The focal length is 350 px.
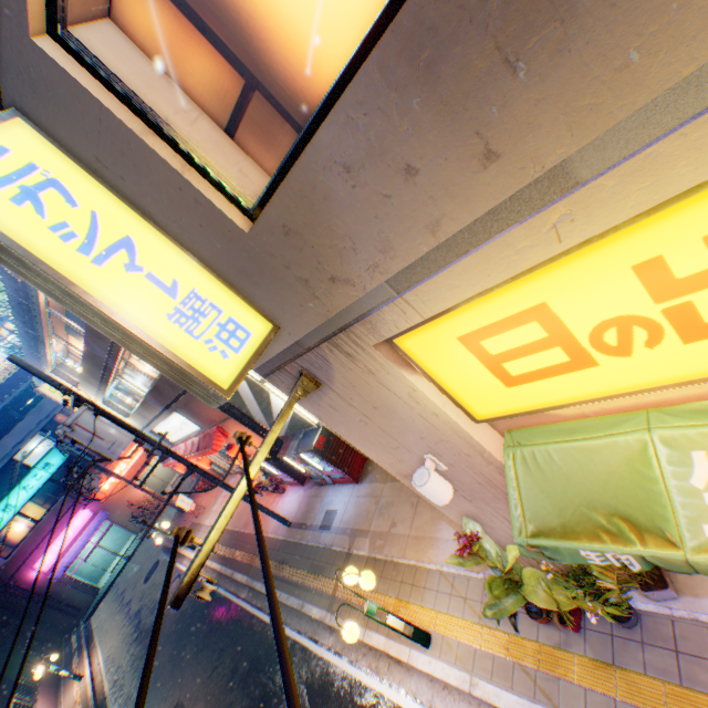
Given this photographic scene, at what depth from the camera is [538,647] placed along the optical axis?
5344mm

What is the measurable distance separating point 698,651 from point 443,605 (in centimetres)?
379

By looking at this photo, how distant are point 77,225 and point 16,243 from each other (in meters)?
0.41

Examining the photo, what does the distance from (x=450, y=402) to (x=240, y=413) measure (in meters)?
10.3

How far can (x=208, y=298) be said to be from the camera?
122 inches

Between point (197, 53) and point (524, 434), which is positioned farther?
point (524, 434)

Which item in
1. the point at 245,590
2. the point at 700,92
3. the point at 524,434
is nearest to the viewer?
the point at 700,92

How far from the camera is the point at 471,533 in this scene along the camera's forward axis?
4637mm

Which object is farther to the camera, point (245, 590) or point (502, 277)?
point (245, 590)

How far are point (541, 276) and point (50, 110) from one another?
11.7ft

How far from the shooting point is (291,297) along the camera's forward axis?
3066mm

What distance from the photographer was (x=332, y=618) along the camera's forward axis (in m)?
8.67

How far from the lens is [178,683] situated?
12.2 metres

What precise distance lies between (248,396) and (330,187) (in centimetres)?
1005

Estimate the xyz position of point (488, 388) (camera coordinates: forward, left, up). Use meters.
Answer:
(3.19, -1.21, -0.31)

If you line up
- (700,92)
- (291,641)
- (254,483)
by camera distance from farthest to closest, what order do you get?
1. (254,483)
2. (291,641)
3. (700,92)

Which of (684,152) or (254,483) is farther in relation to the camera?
(254,483)

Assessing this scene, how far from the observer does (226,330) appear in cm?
312

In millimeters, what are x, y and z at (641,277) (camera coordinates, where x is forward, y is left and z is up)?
(2006, -1627, 436)

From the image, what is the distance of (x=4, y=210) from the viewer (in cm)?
242

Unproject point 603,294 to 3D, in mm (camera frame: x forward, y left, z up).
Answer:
(2160, -1522, 361)

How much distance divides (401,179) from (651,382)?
224cm

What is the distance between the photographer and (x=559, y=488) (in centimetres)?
328
